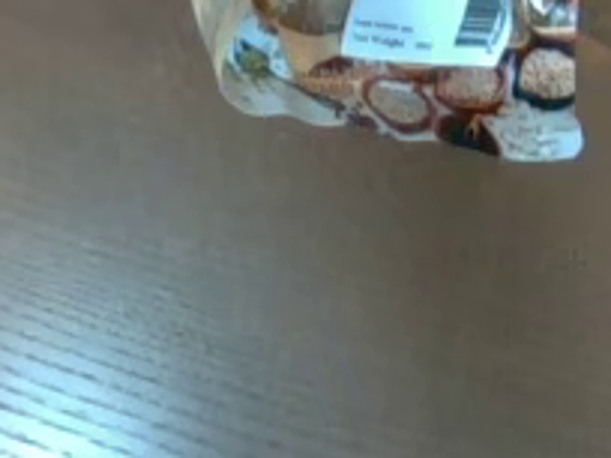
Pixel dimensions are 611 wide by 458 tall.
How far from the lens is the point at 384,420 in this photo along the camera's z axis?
0.306m

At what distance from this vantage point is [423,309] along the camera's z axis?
0.994 feet

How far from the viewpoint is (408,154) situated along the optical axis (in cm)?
29.7

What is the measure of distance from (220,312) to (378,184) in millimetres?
61

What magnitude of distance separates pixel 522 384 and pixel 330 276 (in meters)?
0.066

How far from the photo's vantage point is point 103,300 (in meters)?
0.289

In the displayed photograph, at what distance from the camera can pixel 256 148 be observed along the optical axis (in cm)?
29.0

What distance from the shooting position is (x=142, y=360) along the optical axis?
29.3 cm

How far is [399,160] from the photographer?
29.7cm

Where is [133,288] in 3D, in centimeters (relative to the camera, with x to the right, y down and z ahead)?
(-5.2, 1.8, 29.0)

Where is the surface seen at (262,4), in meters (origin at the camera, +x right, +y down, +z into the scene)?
(-0.012, -0.056, 0.244)

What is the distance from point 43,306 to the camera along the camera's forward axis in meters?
0.287

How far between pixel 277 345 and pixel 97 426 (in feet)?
0.198

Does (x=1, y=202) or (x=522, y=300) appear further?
(x=522, y=300)

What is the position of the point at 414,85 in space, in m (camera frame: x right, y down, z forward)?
(0.028, -0.039, 0.274)

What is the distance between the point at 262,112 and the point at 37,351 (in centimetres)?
10.2

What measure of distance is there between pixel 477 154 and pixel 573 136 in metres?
0.026

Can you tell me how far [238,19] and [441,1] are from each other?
0.061m

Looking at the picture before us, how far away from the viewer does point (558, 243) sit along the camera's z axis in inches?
12.05
